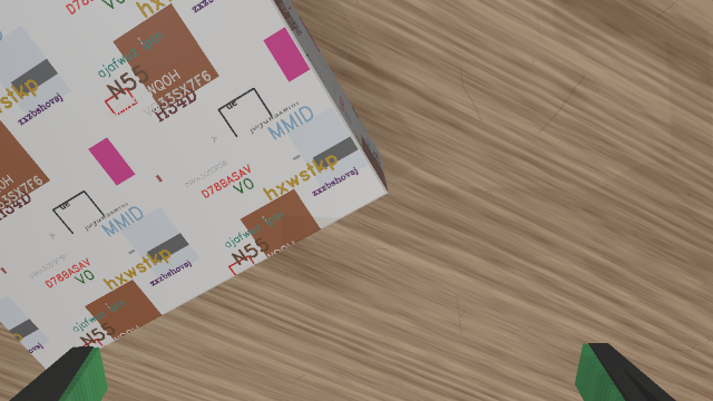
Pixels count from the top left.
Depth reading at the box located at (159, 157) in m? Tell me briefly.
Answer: I'd estimate 0.204m.
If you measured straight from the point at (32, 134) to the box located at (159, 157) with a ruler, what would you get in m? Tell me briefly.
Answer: Roughly 0.045m.
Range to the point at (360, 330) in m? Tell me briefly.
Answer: Roughly 0.293m.
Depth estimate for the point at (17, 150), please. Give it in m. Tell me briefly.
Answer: I'd say 0.202m.
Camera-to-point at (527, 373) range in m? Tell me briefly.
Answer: 0.305m or so.
